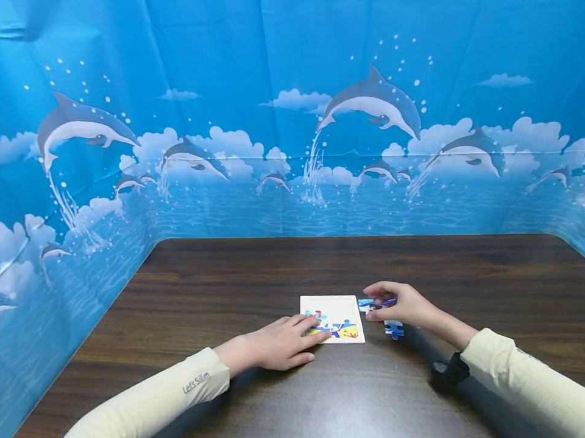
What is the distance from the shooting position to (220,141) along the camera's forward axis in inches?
24.05

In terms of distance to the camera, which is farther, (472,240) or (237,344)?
(472,240)

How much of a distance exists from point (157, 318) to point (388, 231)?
56.4 cm

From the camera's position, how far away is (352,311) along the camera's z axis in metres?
0.545

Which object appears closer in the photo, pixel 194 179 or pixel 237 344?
pixel 237 344

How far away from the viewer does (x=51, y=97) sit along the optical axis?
472 millimetres

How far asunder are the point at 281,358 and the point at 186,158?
1.618 feet

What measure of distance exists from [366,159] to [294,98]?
0.202 meters

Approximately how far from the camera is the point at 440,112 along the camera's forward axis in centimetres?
54.1

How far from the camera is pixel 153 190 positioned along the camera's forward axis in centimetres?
71.0

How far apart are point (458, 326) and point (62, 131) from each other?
71.2 centimetres

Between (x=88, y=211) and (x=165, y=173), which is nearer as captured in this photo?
(x=88, y=211)

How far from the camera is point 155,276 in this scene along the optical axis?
67.4 cm

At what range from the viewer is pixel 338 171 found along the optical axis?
0.635 m

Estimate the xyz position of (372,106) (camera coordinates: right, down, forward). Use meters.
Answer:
(0.150, -0.237, 0.546)

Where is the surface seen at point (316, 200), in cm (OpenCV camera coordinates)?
(5.7, -4.9, 68.9)

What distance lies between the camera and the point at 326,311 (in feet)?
1.795

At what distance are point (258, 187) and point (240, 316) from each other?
1.037 ft

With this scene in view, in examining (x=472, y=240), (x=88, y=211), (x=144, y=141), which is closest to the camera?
(x=88, y=211)

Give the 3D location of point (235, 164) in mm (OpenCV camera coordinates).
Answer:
(-129, -138, 642)

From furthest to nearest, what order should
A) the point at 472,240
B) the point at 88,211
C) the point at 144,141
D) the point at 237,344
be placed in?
the point at 472,240 > the point at 144,141 > the point at 88,211 > the point at 237,344

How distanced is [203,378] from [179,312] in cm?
25.2

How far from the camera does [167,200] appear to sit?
0.721 meters
